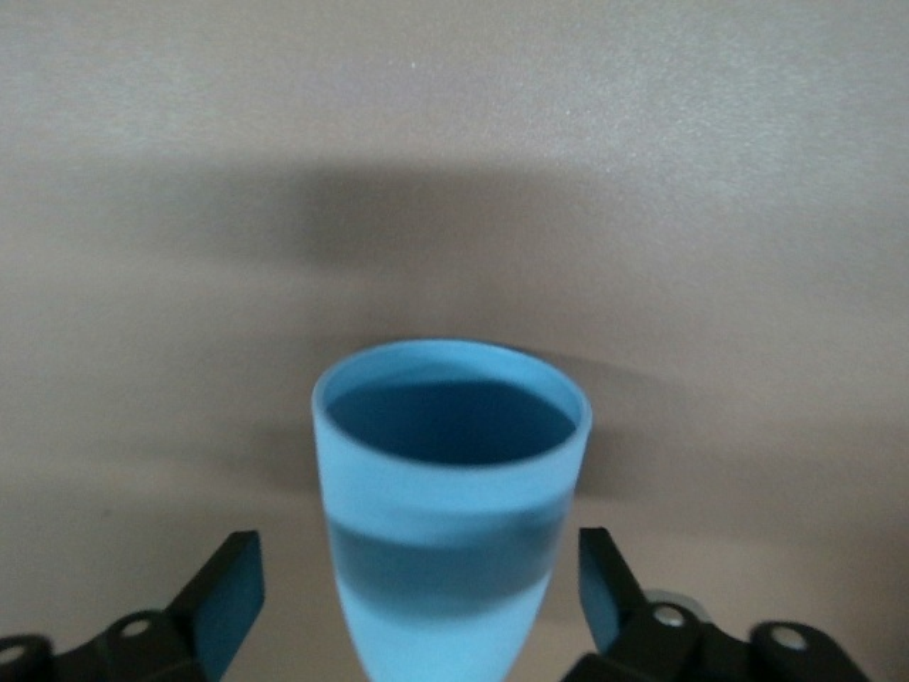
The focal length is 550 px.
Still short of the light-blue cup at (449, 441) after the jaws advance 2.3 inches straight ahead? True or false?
false
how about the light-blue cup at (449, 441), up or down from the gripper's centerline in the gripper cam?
up
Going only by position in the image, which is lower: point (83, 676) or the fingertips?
point (83, 676)
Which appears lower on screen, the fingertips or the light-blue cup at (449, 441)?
the fingertips
